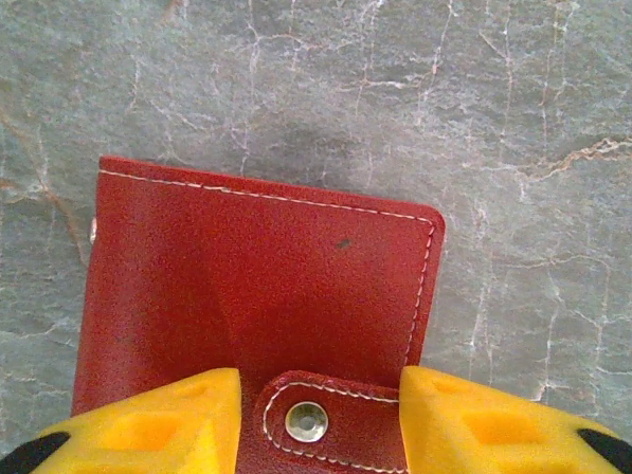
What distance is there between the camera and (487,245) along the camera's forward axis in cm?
10.7

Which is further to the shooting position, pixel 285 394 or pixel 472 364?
pixel 472 364

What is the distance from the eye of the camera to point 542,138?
0.338 ft

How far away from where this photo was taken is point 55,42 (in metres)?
0.09

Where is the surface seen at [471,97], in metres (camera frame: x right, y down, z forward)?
(0.038, -0.034, 0.100)

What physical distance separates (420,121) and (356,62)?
0.02 m

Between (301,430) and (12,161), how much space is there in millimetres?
91

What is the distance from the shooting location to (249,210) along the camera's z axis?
8.7cm

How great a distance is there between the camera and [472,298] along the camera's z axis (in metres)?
0.11

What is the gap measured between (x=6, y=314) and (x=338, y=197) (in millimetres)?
86

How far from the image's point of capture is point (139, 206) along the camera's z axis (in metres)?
0.09

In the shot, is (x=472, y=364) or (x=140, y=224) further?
(x=472, y=364)

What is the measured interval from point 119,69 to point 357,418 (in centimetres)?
9.6

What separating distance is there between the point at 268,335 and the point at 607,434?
6.2cm

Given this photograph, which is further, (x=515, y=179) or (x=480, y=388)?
(x=515, y=179)

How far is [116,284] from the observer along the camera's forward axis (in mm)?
87

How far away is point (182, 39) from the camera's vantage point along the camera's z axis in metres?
0.09

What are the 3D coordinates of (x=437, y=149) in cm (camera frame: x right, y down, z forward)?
(3.0, -2.2, 10.2)

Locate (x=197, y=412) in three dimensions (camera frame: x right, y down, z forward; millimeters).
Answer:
(-20, 30, 71)

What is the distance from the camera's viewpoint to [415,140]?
0.10 metres

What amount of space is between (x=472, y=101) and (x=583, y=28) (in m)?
0.03
